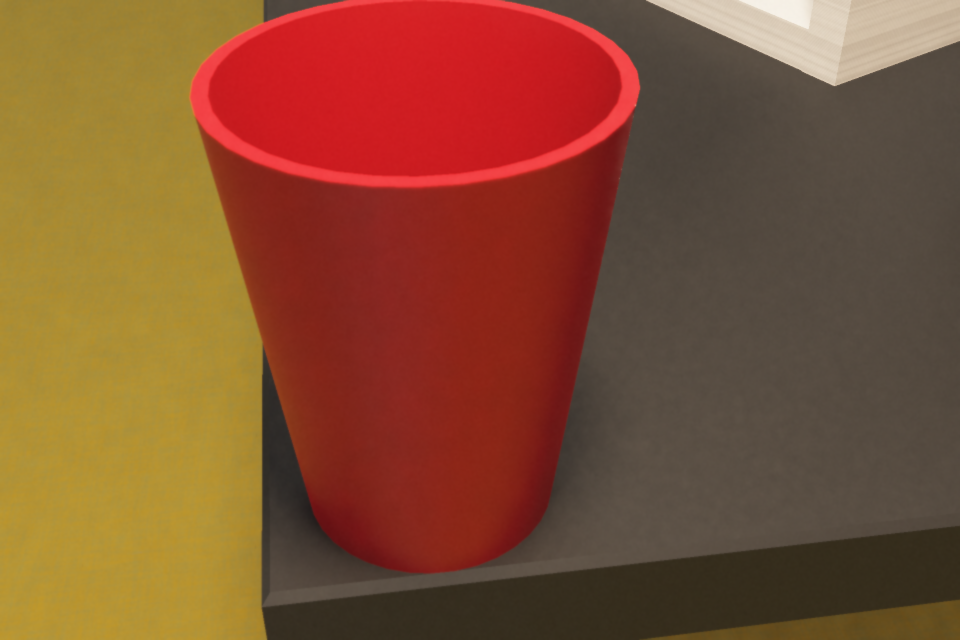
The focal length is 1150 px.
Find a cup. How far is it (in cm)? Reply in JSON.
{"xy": [424, 273], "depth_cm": 18.6}
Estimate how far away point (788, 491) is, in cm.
26.2
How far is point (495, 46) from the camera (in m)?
0.237
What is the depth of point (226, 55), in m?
0.213
